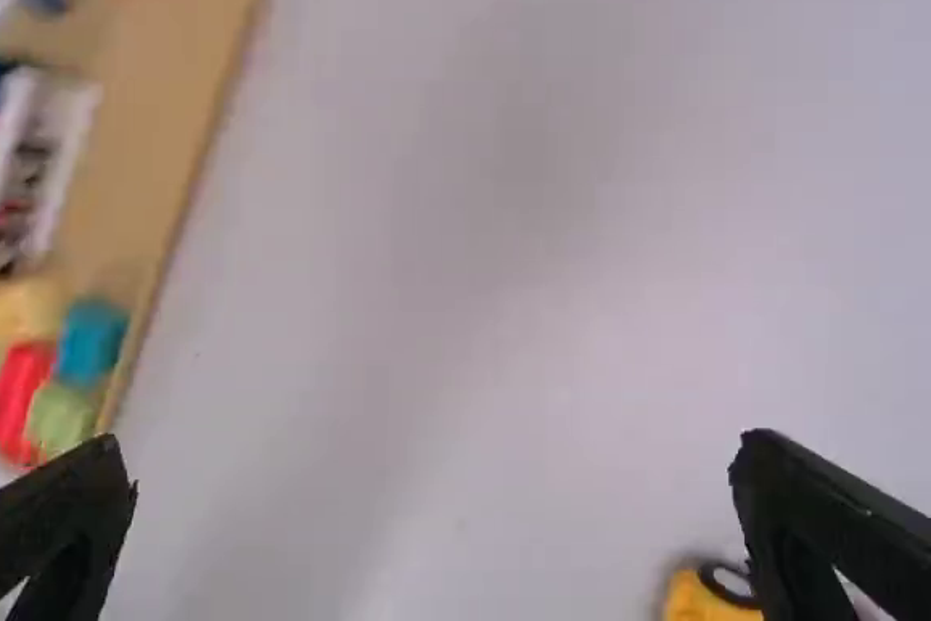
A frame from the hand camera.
Prompt: Starting from the current fingertip position, how should the arm move in the gripper frame to reach the tray at (200,18)? No need to be exact. Spell it out.
Response: Left twelve centimetres, up three centimetres and forward twenty-seven centimetres

